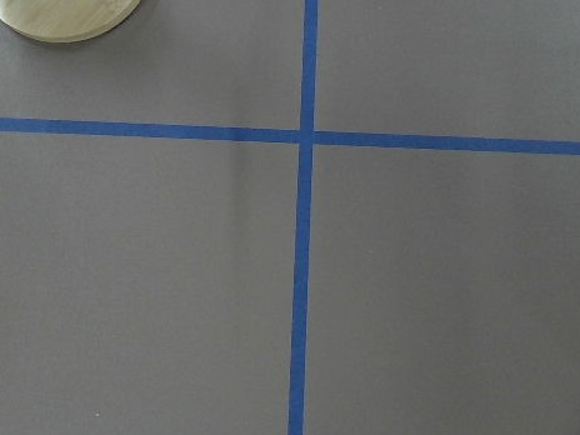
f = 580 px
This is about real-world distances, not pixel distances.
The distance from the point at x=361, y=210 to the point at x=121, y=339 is 18.7 centimetres.
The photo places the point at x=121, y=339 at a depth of 39.7 centimetres.
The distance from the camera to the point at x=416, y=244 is 40.7 centimetres.
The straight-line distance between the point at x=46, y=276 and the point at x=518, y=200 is 33.4 centimetres.
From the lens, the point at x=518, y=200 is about 41.1 centimetres away.
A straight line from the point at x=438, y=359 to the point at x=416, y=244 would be 8.0 centimetres long.
